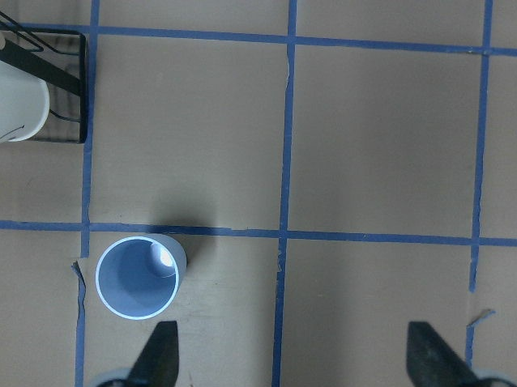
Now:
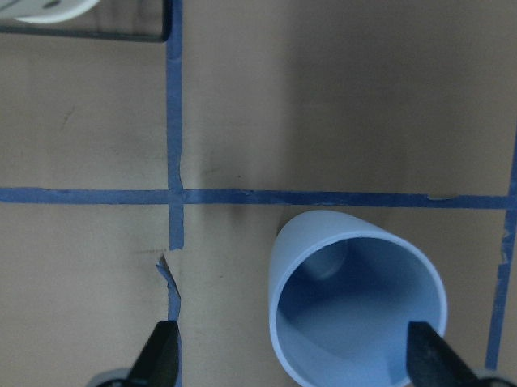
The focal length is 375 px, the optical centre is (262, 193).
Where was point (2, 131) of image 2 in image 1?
out of view
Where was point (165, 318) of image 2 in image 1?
[76, 299]
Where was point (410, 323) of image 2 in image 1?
on the gripper
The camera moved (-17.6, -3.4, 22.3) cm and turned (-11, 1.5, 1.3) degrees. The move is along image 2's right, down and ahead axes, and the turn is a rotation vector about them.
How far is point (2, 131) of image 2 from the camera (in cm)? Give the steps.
Same point in image 1: out of view, so can't triangulate
Estimated depth ≈ 22.0 cm
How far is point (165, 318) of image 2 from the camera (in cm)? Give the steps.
Same point in image 1: (76, 299)
Lens distortion: small
With the camera's turn undone = (76, 299) rotated by (11, -1.5, -1.3) degrees = (72, 229)
Parallax in x = 72 − 165 = -93 px
Pixels from centre = 72 − 262 = -190 px
Depth = (focal length × move right − pixels from centre × move ahead) / parallax = (375 × (-17.6) − (-190) × 22.3) / (-93) = (-6600 − (-4237)) / (-93) = -2363 / (-93) = 25.4 cm
